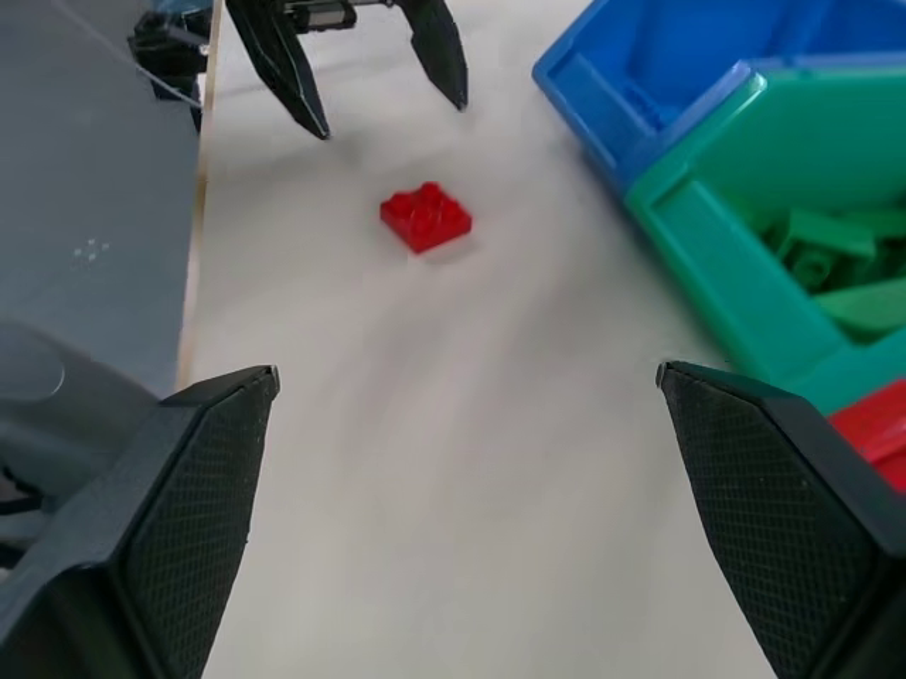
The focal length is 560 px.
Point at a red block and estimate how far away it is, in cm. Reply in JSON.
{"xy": [426, 218], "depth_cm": 25.8}
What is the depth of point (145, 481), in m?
0.061
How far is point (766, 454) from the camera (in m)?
0.071
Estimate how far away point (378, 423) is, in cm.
20.2
